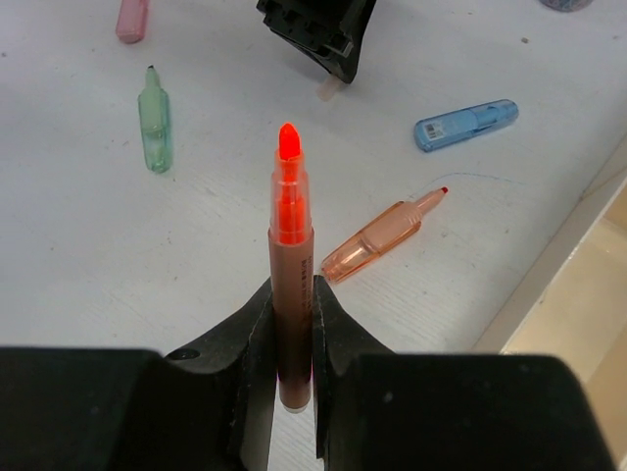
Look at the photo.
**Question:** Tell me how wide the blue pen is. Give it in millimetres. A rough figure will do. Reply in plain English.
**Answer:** The blue pen is approximately 24 mm in width.

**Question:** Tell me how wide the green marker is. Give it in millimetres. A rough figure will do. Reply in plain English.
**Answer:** The green marker is approximately 26 mm in width.

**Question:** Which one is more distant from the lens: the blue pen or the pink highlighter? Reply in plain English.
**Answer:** Given the blue pen and the pink highlighter, the farther one from the lens is the pink highlighter.

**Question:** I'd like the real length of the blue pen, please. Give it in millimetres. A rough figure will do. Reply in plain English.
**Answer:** The estimated length of the blue pen is 87 mm.

